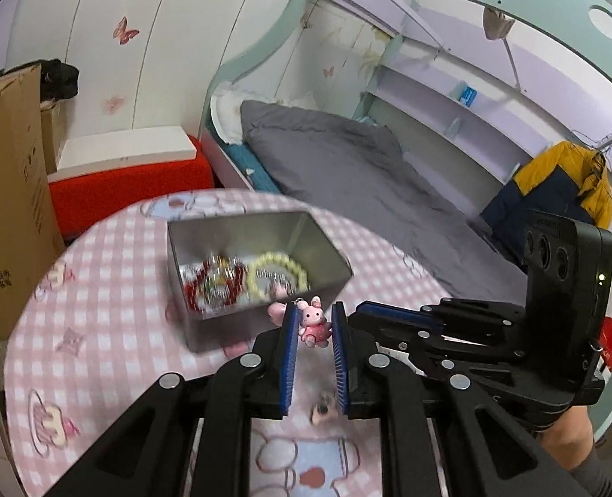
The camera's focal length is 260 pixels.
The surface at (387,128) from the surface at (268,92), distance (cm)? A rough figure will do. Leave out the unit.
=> 84
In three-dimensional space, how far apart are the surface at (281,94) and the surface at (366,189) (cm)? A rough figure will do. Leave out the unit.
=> 85
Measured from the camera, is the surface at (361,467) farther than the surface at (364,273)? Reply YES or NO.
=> NO
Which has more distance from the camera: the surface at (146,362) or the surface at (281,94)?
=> surface at (281,94)
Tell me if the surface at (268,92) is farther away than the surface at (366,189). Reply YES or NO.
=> YES
